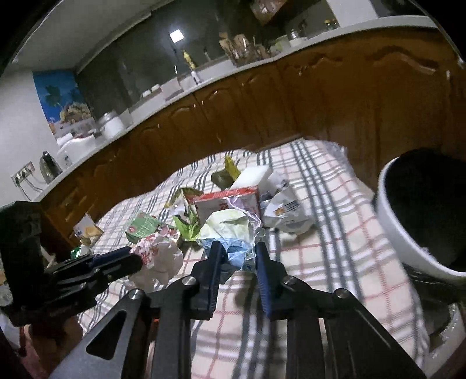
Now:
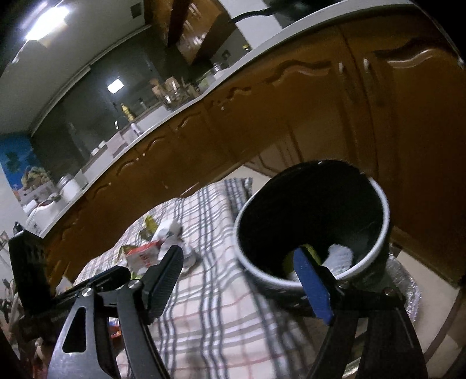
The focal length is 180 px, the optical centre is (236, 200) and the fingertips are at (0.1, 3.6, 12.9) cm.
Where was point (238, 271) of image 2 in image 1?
[394, 252]
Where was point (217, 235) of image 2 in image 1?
[340, 199]
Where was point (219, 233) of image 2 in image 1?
[345, 198]
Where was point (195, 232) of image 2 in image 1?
[299, 189]
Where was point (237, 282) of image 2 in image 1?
[393, 267]
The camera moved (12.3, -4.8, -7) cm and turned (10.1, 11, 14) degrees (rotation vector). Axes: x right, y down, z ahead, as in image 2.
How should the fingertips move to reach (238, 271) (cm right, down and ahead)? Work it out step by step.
Match in image 1: (394, 252)
Lens distortion: too large to triangulate
Depth by eye ≈ 19.8 cm
Right of the camera ≈ 0.3 cm
Down from the camera ≈ 8.2 cm
Offset = (right, down, depth) - fingertips = (0.3, 8.2, 19.8) - (0.1, 3.6, 12.9) = (0.2, 4.6, 6.9) cm
Is that point where the fingertips would close? no
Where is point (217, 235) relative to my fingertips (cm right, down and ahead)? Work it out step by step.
Match in image 1: (340, 199)
Lens distortion: too large to triangulate
Depth by eye ≈ 29.1 cm
Right of the camera = (x - centre x) × depth / focal length = (217 - 236) × 29.1 / 180 = -3.1 cm
Down from the camera = (y - centre y) × depth / focal length = (235 - 200) × 29.1 / 180 = 5.7 cm
Offset = (right, down, depth) - fingertips = (-3.1, 5.7, 29.1) - (0.1, 3.6, 12.9) = (-3.2, 2.1, 16.2) cm
Is that point where the fingertips would close? no
